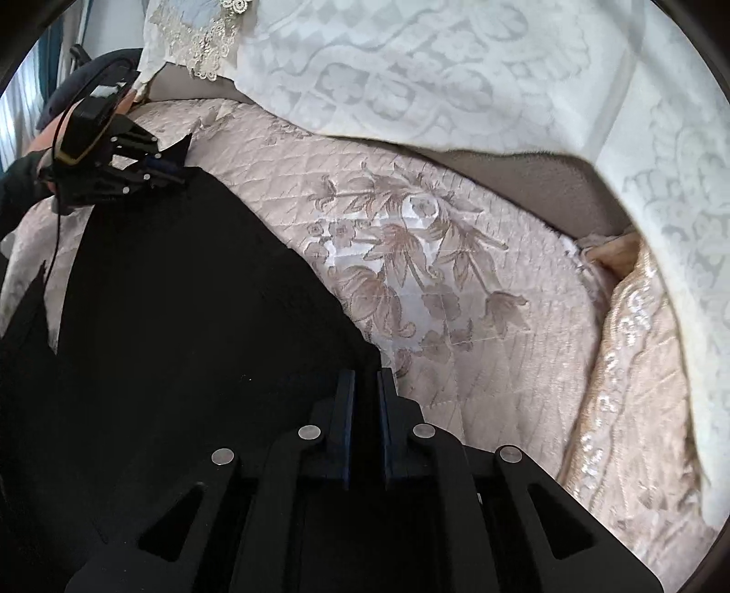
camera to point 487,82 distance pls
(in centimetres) About 12.7 centimetres.
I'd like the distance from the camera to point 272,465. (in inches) About 2.4 inches.
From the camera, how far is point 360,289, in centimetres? About 15.3 centimetres.
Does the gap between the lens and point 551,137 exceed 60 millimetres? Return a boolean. True
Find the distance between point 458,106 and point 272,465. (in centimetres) About 22.2 centimetres.
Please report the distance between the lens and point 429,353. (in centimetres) About 13.4 centimetres.
